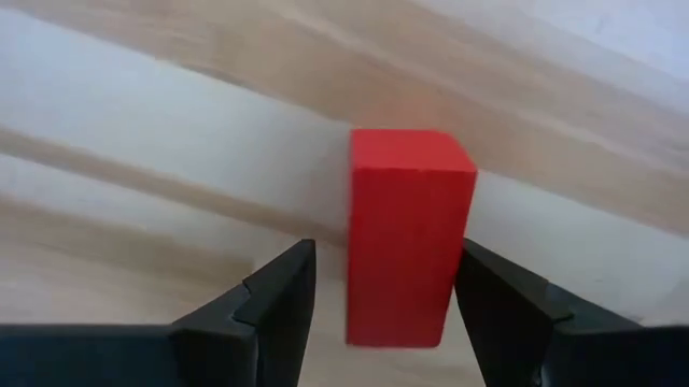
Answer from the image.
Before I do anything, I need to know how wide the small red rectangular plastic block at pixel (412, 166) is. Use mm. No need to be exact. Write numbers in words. twenty-eight millimetres
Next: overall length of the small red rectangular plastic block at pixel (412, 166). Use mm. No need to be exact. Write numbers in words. sixty-five millimetres
